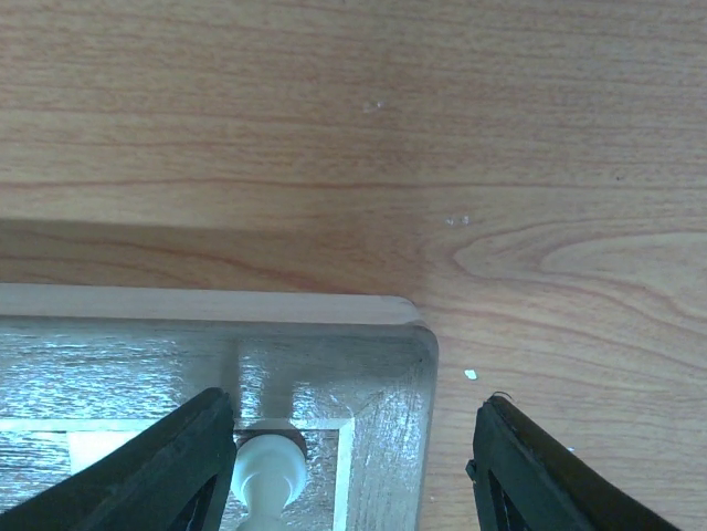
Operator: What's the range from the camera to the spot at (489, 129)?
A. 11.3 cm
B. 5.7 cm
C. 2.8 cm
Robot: A
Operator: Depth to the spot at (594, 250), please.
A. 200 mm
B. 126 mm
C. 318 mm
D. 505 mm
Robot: B
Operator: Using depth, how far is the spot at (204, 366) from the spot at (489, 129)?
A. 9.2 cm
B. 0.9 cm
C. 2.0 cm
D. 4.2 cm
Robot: A
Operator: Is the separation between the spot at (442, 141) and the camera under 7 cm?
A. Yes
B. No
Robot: B
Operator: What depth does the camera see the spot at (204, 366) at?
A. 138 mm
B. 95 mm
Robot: B
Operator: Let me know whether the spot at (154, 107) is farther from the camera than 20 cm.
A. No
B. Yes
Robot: A
